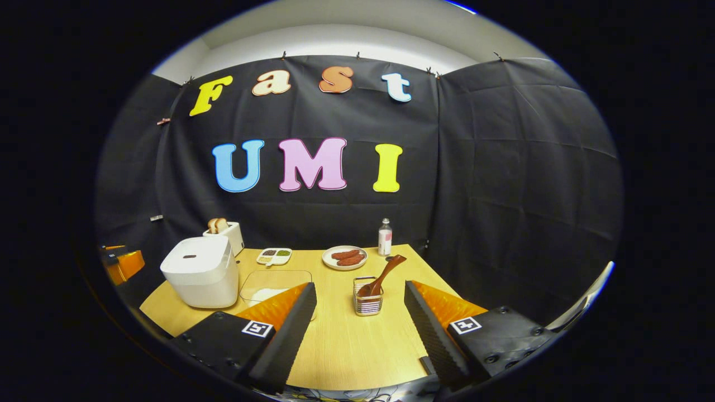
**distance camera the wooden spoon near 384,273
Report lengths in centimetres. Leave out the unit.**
42.8

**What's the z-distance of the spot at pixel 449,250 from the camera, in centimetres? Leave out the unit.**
96.4

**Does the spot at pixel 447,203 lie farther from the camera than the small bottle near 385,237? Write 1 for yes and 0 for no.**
1

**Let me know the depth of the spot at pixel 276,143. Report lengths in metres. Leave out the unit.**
0.839

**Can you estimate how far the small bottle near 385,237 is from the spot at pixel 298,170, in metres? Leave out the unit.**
0.588

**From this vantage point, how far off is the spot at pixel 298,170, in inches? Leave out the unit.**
35.3

